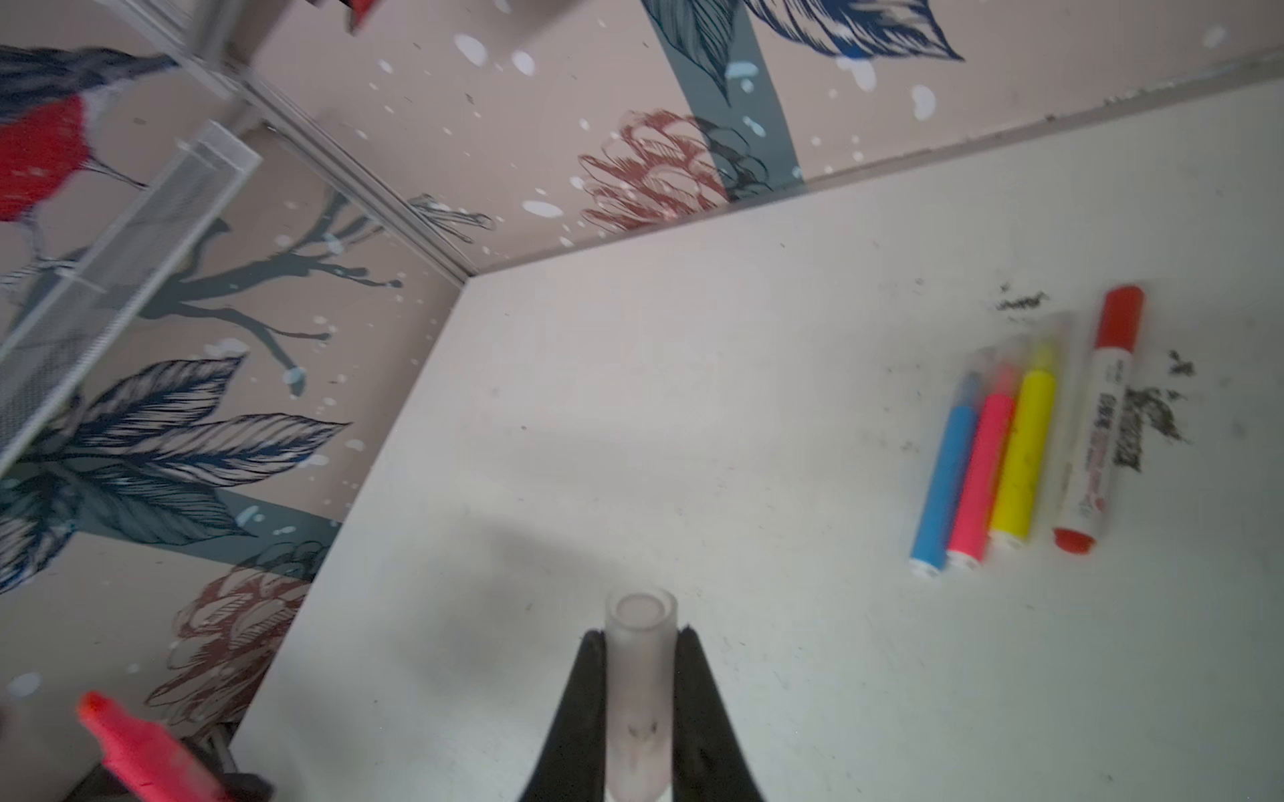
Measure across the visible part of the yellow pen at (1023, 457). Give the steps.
True size ≈ 13.8 cm
Edges: (1006, 545), (1050, 319)
Size in the image = sqrt((1050 - 1006)^2 + (545 - 319)^2) = 230 px
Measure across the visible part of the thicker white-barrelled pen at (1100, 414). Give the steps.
True size ≈ 14.7 cm
Edges: (1073, 553), (1127, 284)
Size in the image = sqrt((1127 - 1073)^2 + (553 - 284)^2) = 274 px
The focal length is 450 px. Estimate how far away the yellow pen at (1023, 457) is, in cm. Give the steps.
Distance = focal length * true size / size in the image = 450 * 13.8 / 230 = 27.0 cm
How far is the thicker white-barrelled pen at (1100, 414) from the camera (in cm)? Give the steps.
Distance = focal length * true size / size in the image = 450 * 14.7 / 274 = 24.1 cm
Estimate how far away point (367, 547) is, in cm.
60.2
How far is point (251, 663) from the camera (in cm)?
64.1
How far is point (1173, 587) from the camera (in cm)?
20.5
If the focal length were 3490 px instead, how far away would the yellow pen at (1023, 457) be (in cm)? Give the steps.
Distance = focal length * true size / size in the image = 3490 * 13.8 / 230 = 209.4 cm
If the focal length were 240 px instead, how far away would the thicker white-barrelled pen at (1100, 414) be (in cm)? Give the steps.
Distance = focal length * true size / size in the image = 240 * 14.7 / 274 = 12.9 cm
